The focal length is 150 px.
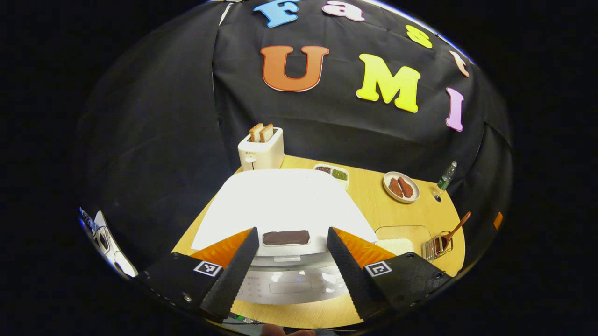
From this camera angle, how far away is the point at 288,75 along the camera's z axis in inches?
21.63

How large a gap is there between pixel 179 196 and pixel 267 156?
1.972 ft

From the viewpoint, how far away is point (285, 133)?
718 mm

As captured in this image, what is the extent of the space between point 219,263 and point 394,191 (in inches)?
24.41

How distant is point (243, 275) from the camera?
0.275 feet

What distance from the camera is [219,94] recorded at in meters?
0.597

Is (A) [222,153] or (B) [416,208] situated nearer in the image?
(B) [416,208]

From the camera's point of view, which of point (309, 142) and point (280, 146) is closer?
point (280, 146)

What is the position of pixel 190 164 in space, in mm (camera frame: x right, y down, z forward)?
(-559, -33, 625)

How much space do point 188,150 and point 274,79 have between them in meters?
0.572

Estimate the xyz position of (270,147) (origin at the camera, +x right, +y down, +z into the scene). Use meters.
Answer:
(-0.092, -0.082, 0.473)

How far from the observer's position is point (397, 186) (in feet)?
1.743

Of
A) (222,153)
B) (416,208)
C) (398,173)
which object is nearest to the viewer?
(416,208)

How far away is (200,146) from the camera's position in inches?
25.39

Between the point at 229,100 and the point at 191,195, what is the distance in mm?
630

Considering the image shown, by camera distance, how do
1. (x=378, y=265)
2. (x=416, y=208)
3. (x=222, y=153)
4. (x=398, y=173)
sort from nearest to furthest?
(x=378, y=265)
(x=416, y=208)
(x=398, y=173)
(x=222, y=153)

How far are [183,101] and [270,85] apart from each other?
0.422 meters

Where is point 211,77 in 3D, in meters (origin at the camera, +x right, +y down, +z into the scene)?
(-0.433, -0.524, 0.505)

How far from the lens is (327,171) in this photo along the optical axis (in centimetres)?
63.7

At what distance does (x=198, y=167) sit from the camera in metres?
0.676

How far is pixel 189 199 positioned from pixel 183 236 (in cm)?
46.7

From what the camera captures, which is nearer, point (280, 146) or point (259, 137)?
point (259, 137)

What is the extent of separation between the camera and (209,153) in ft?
2.317
